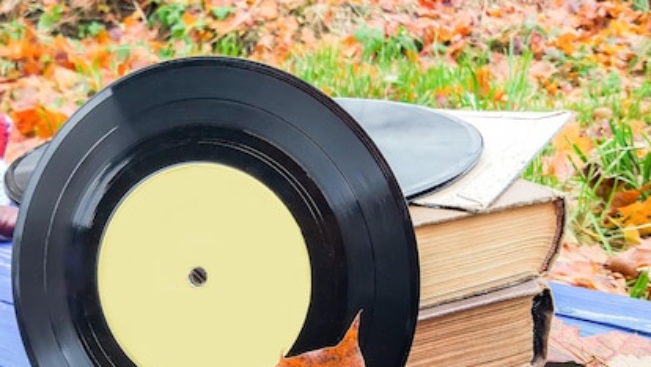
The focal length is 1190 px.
From the camera, how far is the old book at [475, 353]? No need to be exact.

approximately 21 inches

Quick one: depth of the point at [230, 164]? No need to be exact.

approximately 19 inches

Quick one: depth of the vinyl record at [387, 126]? No need to be exact.

approximately 23 inches

